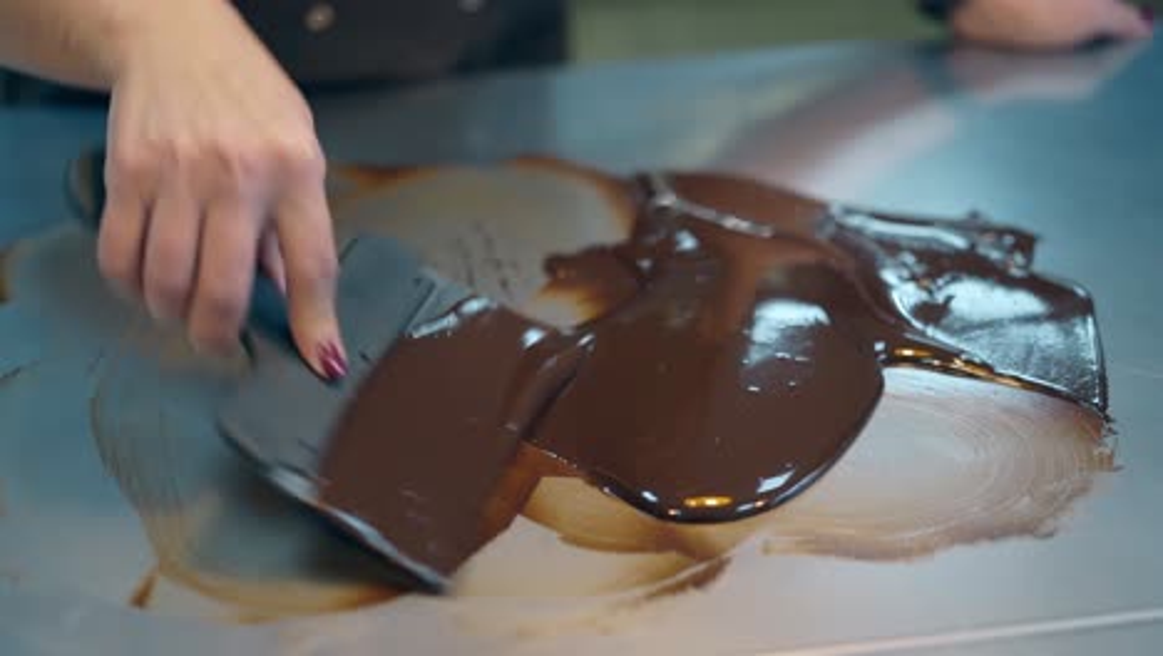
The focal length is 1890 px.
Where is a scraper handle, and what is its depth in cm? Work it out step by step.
Position in the image: (93, 212)
Opposite edges: (68, 172), (294, 346)
Apparent size = √((294 - 68)² + (346 - 172)²) = 285 px
Physical size ≈ 16.2 cm
Distance = focal length × physical size / apparent size = 1890 × 16.2 / 285 = 107.4 cm
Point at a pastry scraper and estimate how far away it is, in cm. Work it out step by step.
Position in the image: (316, 406)
Opposite edges: (98, 152), (460, 560)
Apparent size = √((460 - 98)² + (560 - 152)²) = 545 px
Physical size ≈ 25.1 cm
Distance = focal length × physical size / apparent size = 1890 × 25.1 / 545 = 87.0 cm
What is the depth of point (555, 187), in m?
1.14
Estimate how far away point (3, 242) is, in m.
1.07
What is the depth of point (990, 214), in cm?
109.5
